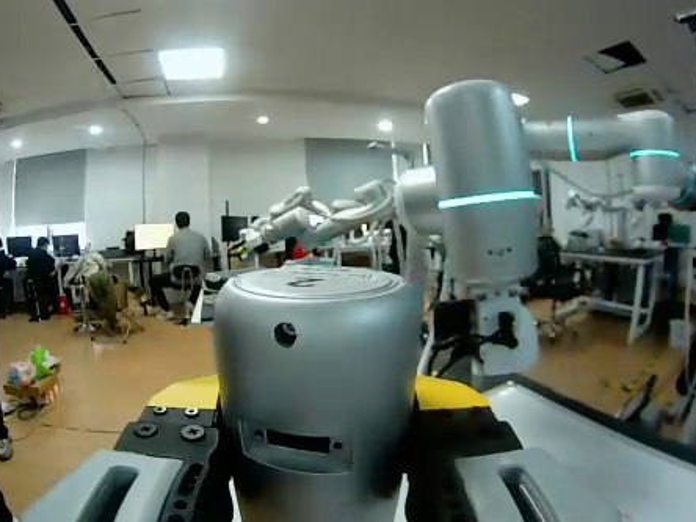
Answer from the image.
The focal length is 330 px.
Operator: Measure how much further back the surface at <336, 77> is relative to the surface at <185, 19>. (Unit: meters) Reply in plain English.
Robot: Close to 1.44 m.
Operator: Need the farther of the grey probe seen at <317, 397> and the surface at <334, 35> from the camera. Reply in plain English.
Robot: I think the surface at <334, 35>.
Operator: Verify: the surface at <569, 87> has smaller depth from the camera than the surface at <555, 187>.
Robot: Yes.
